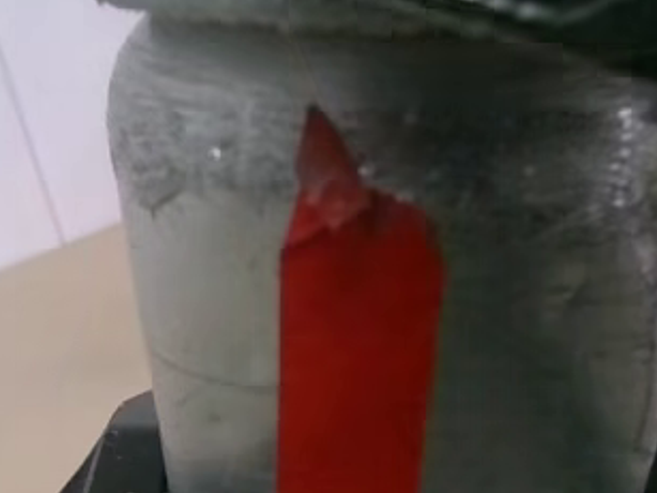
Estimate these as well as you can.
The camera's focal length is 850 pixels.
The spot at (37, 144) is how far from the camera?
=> It's 65.0 cm away.
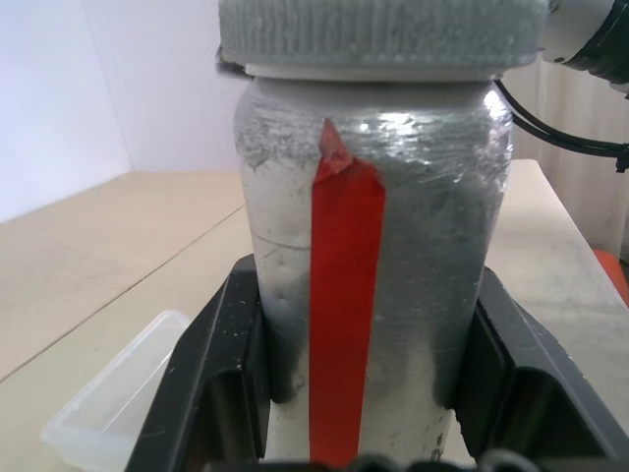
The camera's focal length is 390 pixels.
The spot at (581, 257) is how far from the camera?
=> It's 34.8 cm away.
